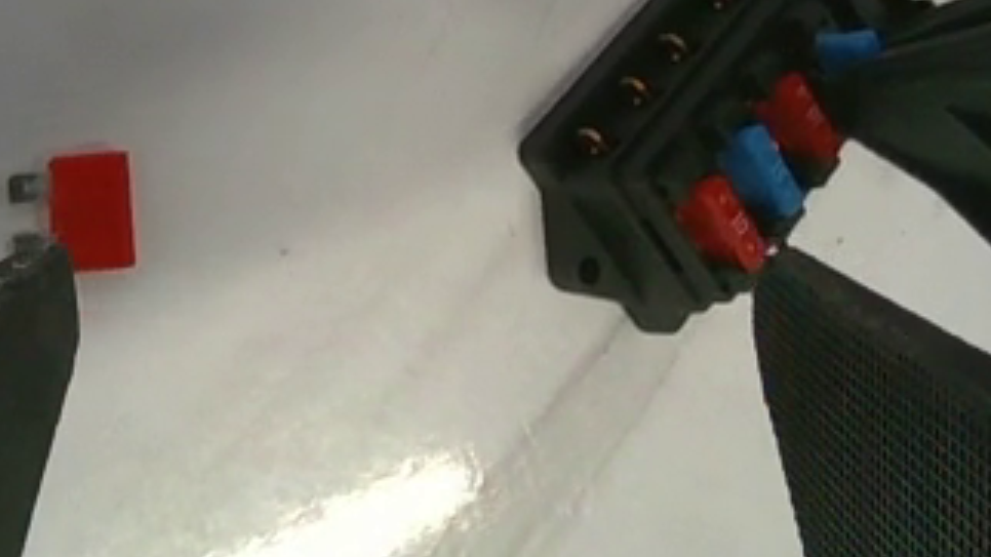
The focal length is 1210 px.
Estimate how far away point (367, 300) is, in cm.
22.2
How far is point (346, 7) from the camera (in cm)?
22.2
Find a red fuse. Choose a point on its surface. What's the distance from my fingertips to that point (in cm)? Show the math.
Where the fingertips would meet: pixel (361, 264), depth ≈ 15.0 cm
Red fuse: pixel (792, 112), depth ≈ 23.6 cm
Ahead = object depth - fingertip depth = 23.6 - 15.0 = 8.6 cm
Right of the fingertips ≈ 8.1 cm
Down from the fingertips ≈ -1.9 cm
Straight-line distance = √(ahead² + right² + down²) = √(8.6² + 8.1² + (-1.9)²) = 12.0 cm
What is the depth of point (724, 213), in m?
0.23
